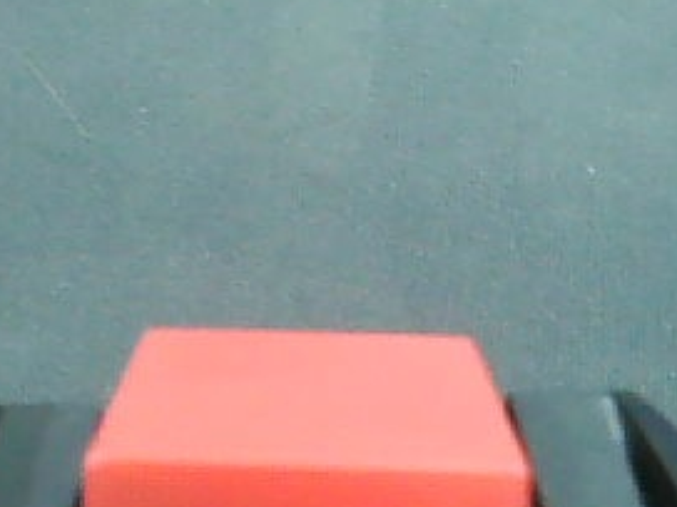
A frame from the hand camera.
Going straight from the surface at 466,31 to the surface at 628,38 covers 73 mm.
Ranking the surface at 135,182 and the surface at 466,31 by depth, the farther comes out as the surface at 466,31.
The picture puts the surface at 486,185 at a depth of 476 mm.
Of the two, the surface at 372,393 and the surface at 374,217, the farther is the surface at 374,217.
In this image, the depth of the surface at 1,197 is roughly 452 mm.
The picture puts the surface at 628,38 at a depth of 555 mm.
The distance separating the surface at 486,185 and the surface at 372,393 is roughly 372 mm.
